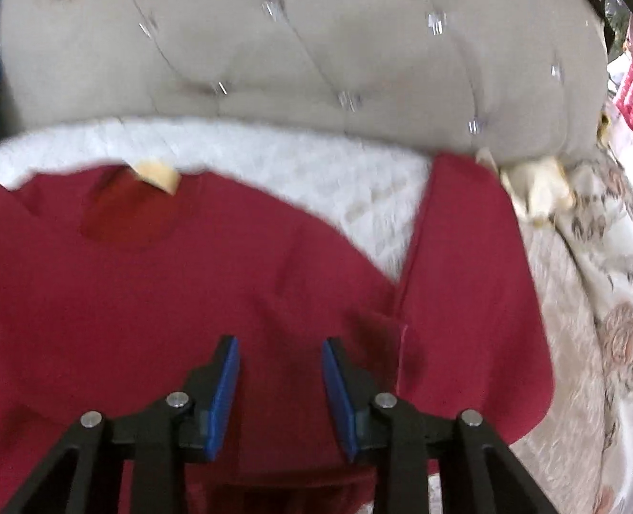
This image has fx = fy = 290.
real distance the spot at (52, 219) to the spot at (467, 129) = 16.6in
nearer of the spot at (318, 480) and the spot at (454, 257) = the spot at (318, 480)
the spot at (52, 219) camera depth = 6.3in
viewer distance to the spot at (486, 189) = 10.0in
the spot at (467, 129) depth estimate = 11.2in
